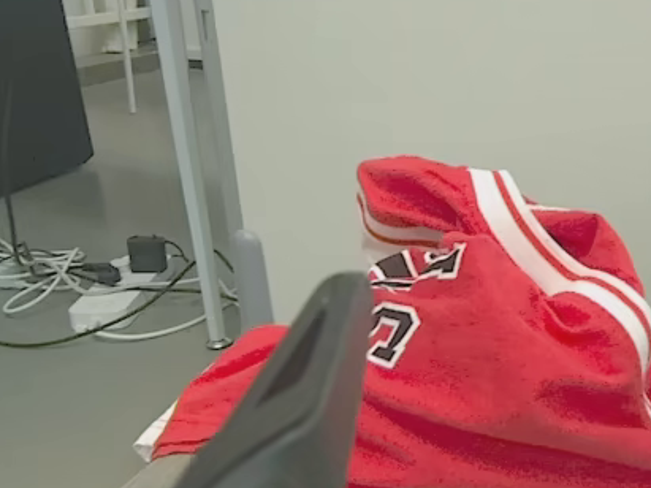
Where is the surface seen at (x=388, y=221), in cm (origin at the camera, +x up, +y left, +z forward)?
(0.9, -2.8, 34.6)

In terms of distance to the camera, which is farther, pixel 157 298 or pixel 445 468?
pixel 157 298

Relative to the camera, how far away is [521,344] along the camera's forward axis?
0.763 feet

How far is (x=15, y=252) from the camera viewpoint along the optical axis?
5.382 feet

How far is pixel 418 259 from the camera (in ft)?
0.967

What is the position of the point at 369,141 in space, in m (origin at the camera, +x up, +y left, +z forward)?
(0.112, -0.051, 0.881)

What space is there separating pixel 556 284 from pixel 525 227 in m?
0.029

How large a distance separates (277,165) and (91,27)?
266.5 centimetres

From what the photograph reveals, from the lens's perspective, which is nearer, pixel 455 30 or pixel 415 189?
pixel 415 189

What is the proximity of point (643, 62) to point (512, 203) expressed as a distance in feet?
1.468

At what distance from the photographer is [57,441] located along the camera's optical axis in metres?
1.164

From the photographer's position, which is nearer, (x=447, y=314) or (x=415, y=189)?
(x=447, y=314)

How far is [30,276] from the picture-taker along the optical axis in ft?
5.218

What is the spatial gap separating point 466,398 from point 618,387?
0.048 meters

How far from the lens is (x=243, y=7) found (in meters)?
0.916

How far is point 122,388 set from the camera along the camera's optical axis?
1258 mm

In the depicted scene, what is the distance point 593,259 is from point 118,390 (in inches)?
41.71

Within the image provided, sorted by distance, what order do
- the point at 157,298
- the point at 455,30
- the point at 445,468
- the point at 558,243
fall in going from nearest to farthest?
1. the point at 445,468
2. the point at 558,243
3. the point at 455,30
4. the point at 157,298

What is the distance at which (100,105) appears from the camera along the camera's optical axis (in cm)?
300.5

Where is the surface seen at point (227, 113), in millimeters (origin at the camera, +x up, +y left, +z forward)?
(154, 109, 987)

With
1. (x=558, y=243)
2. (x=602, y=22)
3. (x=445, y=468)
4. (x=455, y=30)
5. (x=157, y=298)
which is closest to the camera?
(x=445, y=468)

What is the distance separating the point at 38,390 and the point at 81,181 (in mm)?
947

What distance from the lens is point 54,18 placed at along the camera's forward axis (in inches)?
82.24
